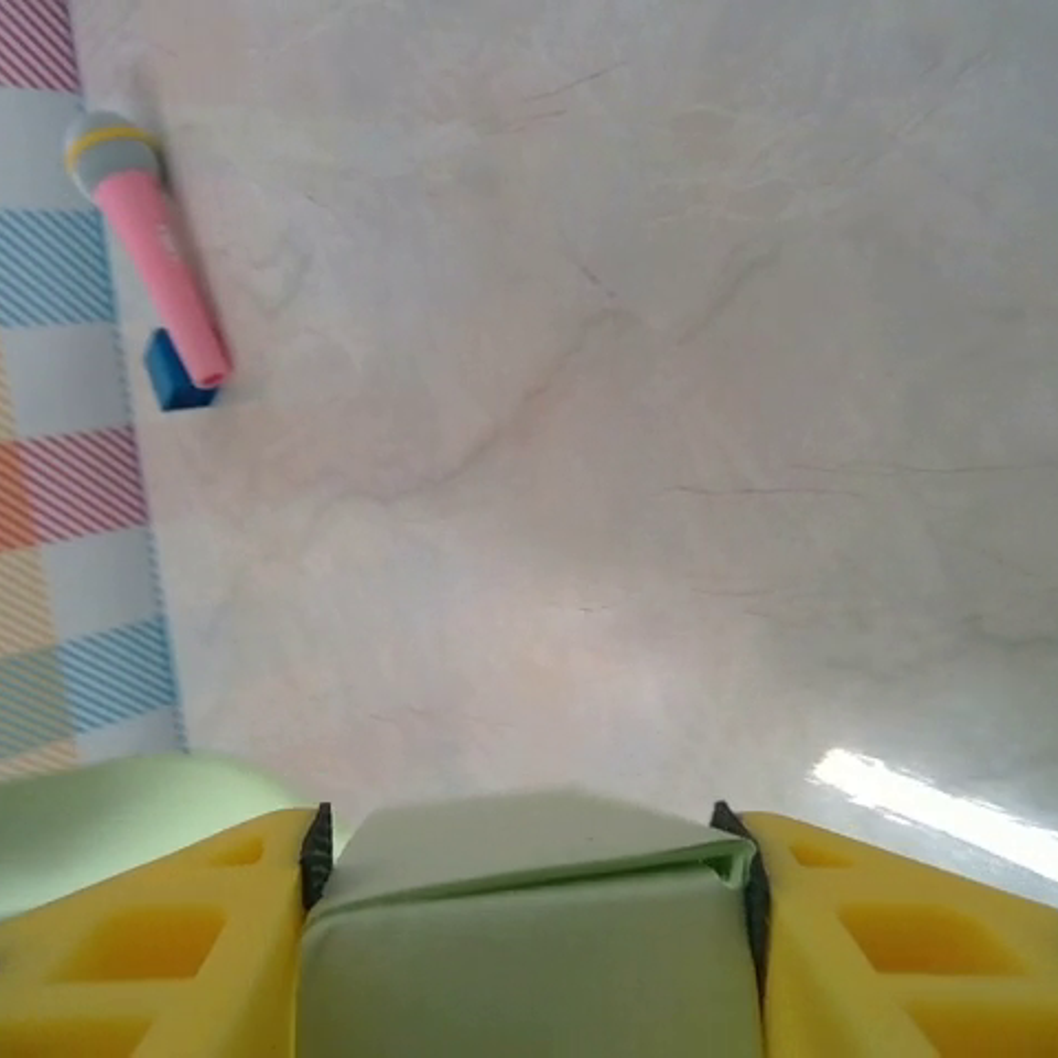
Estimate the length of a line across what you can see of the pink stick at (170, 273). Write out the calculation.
True span ≈ 13.4 cm
Endpoints: (116, 174), (226, 375)
Span in pixels = √((226 - 116)² + (375 - 174)²) = 229 px
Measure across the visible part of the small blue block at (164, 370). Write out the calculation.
True span ≈ 4.4 cm
Endpoints: (146, 350), (196, 406)
Span in pixels = √((196 - 146)² + (406 - 350)²) = 75 px
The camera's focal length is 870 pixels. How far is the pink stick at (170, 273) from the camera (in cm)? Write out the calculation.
Distance = focal length × true span / span in pixels = 870 × 13.4 / 229 = 50.9 cm
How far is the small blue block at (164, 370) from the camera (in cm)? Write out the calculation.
Distance = focal length × true span / span in pixels = 870 × 4.4 / 75 = 51.0 cm
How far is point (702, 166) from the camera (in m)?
0.24
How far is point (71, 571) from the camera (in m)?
0.73
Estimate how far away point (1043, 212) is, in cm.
17.8
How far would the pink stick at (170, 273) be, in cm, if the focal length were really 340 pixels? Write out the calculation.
Distance = focal length × true span / span in pixels = 340 × 13.4 / 229 = 19.9 cm
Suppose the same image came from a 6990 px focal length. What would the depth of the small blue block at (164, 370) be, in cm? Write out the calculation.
Distance = focal length × true span / span in pixels = 6990 × 4.4 / 75 = 410.1 cm
